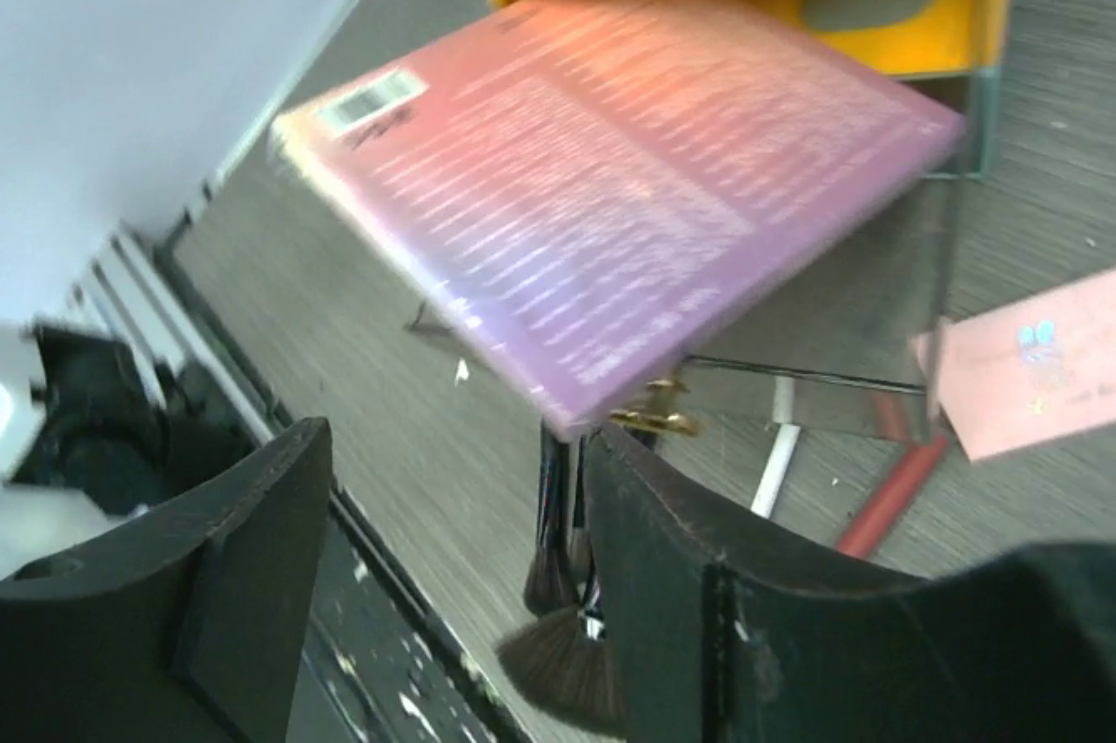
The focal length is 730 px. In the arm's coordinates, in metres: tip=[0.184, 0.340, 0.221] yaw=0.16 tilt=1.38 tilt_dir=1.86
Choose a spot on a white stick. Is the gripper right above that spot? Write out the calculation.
White stick: pixel (786, 441)
Spot straight below the gripper: (730, 576)
Error right in the image ≈ 0.032 m
Error up in the image ≈ 0.050 m
Image right, in the arm's axes = (cos(yaw), sin(yaw)) = (cos(0.16), sin(0.16)) = (0.987, 0.159)
Image up, in the arm's axes = (-sin(yaw), cos(yaw)) = (-0.159, 0.987)
Move = error right * image right + error up * image up = 0.032 * (0.987, 0.159) + 0.050 * (-0.159, 0.987) = (0.024, 0.054) m
New position = tip + move = (0.184, 0.340) + (0.024, 0.054) = (0.208, 0.394) m
Length of the move = sqrt(0.024^2 + 0.054^2) = 0.059 m
Lined up (within 0.02 m)? 0.059 >= 0.02, so no
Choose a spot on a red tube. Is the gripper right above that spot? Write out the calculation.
Red tube: pixel (893, 495)
Spot straight below the gripper: (730, 576)
Error right in the image ≈ 0.067 m
Error up in the image ≈ 0.022 m
Image right, in the arm's axes = (cos(yaw), sin(yaw)) = (cos(0.16), sin(0.16)) = (0.987, 0.159)
Image up, in the arm's axes = (-sin(yaw), cos(yaw)) = (-0.159, 0.987)
Move = error right * image right + error up * image up = 0.067 * (0.987, 0.159) + 0.022 * (-0.159, 0.987) = (0.063, 0.032) m
New position = tip + move = (0.184, 0.340) + (0.063, 0.032) = (0.247, 0.372) m
Length of the move = sqrt(0.063^2 + 0.032^2) = 0.071 m
Lined up (within 0.02 m)? 0.071 >= 0.02, so no
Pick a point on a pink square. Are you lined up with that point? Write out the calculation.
Pink square: pixel (1066, 364)
Spot straight below the gripper: (730, 576)
Error right in the image ≈ 0.132 m
Error up in the image ≈ 0.059 m
Image right, in the arm's axes = (cos(yaw), sin(yaw)) = (cos(0.16), sin(0.16)) = (0.987, 0.159)
Image up, in the arm's axes = (-sin(yaw), cos(yaw)) = (-0.159, 0.987)
Move = error right * image right + error up * image up = 0.132 * (0.987, 0.159) + 0.059 * (-0.159, 0.987) = (0.121, 0.079) m
New position = tip + move = (0.184, 0.340) + (0.121, 0.079) = (0.305, 0.419) m
Length of the move = sqrt(0.121^2 + 0.079^2) = 0.145 m
Lined up (within 0.02 m)? 0.145 >= 0.02, so no
